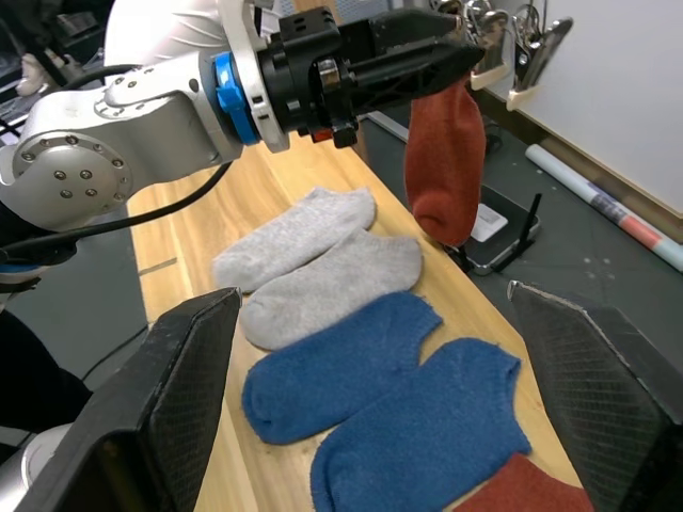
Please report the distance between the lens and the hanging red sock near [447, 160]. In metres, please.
It's 0.342 m away.

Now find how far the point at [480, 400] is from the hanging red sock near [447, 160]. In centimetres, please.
Straight line: 19.1 cm.

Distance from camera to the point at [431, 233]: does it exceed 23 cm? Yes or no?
Yes.

